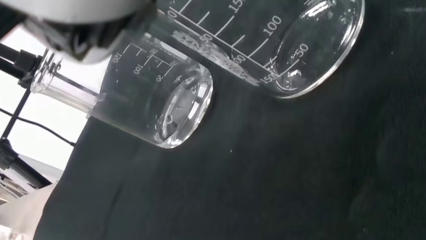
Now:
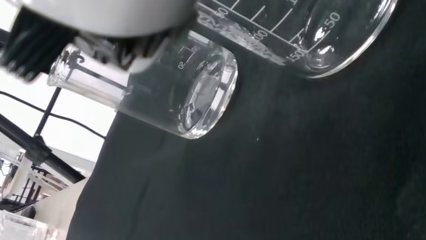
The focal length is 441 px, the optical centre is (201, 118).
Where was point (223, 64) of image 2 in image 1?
[200, 79]
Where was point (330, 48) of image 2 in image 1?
[298, 72]
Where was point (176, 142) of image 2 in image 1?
[150, 150]
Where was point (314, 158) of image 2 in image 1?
[281, 169]
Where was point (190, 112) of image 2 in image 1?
[167, 123]
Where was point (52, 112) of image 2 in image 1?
[20, 116]
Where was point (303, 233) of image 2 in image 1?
[269, 235]
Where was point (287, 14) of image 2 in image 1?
[263, 43]
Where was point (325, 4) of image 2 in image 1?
[295, 35]
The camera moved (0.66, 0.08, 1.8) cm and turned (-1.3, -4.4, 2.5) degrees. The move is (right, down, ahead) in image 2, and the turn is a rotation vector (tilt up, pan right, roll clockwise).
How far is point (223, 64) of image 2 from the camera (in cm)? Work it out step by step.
Same point in image 1: (200, 79)
Lens distortion: small
With the camera's turn undone = (200, 79) rotated by (1.3, 4.4, -2.5) degrees = (232, 68)
Parallax in x = 232 − 223 = 9 px, too small to triangulate
Depth ≈ 26.8 cm
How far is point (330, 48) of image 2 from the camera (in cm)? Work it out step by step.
Same point in image 1: (298, 72)
Lens distortion: small
With the camera's turn undone = (298, 72) rotated by (1.3, 4.4, -2.5) degrees = (332, 56)
Parallax in y = 56 − 48 = 8 px, too small to triangulate
Depth ≈ 16.2 cm
